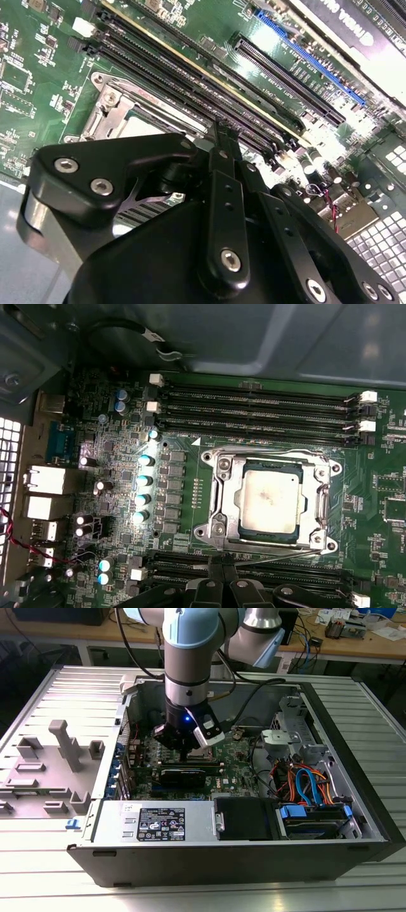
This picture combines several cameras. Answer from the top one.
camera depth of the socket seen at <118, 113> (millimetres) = 165
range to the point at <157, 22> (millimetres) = 137
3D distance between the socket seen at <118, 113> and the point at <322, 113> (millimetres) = 133
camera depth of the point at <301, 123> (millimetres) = 169
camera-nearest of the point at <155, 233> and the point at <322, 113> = point at <155, 233>
